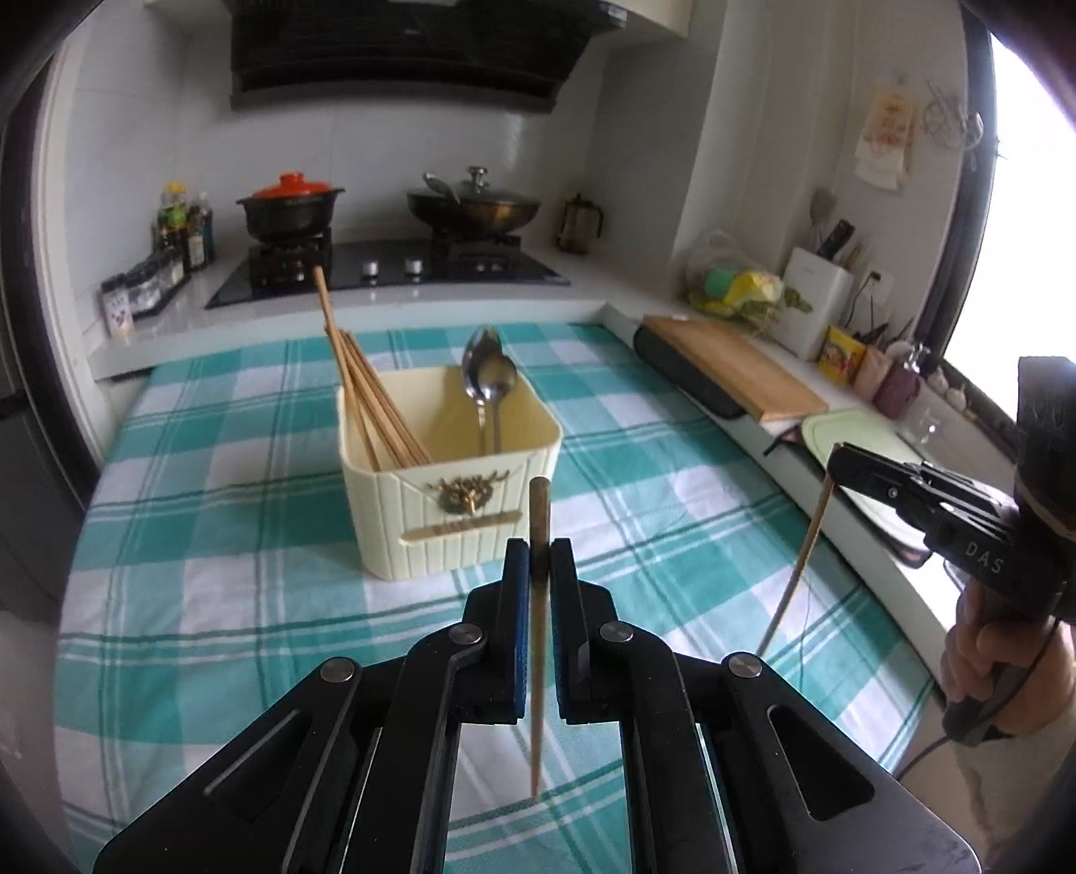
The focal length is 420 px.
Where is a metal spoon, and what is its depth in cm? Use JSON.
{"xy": [498, 374], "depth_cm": 36.3}
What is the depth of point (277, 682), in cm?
22.6
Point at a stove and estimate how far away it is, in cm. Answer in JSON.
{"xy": [274, 271], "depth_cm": 68.5}
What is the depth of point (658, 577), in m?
0.370
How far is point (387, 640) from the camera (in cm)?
27.9
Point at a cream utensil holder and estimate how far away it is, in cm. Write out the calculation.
Location: (450, 514)
Endpoints: (345, 484), (559, 445)
Span in pixels = √((559 − 345)² + (484 − 445)²) = 218 px
Physical span ≈ 15.2 cm
Distance from the camera = focal length × physical span ÷ span in pixels = 420 × 15.2 ÷ 218 = 29.3 cm
